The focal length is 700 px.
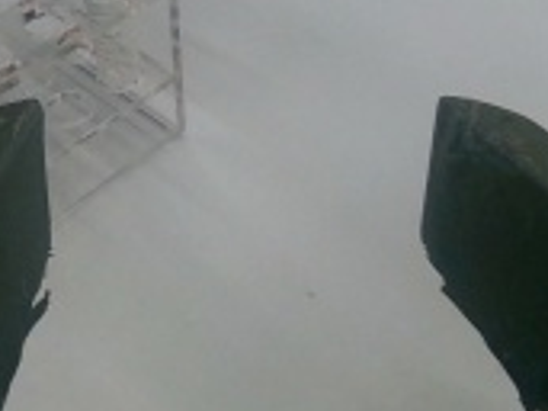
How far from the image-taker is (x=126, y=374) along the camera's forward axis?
0.208m

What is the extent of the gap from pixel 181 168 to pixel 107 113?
0.037 metres

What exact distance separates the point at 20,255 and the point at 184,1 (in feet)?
0.882

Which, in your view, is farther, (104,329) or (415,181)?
(415,181)

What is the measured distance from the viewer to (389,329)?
0.224 m

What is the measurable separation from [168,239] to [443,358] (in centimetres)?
9.5

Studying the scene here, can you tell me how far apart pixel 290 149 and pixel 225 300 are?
7.2 cm

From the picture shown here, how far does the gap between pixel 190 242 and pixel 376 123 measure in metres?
0.092

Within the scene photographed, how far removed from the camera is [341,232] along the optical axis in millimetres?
247

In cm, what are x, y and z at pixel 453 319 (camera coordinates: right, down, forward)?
(5.4, 3.5, 22.7)

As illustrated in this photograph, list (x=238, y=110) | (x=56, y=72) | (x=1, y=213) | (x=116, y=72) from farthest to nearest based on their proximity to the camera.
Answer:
(x=238, y=110)
(x=116, y=72)
(x=56, y=72)
(x=1, y=213)

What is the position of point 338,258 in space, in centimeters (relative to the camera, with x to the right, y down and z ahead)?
(2.0, 1.7, 24.0)

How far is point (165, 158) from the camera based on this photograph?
265mm

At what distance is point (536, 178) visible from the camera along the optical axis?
8.3 cm

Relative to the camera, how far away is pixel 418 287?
23.4cm

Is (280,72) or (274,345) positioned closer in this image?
(274,345)

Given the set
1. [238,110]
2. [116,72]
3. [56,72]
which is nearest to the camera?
[56,72]

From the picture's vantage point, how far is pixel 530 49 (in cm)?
31.6

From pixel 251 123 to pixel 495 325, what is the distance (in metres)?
0.197

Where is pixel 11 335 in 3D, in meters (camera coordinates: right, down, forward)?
(-0.032, 0.016, 0.082)

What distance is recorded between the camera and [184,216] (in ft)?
0.812

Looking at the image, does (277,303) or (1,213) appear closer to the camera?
(1,213)

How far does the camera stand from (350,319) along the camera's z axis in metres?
0.225
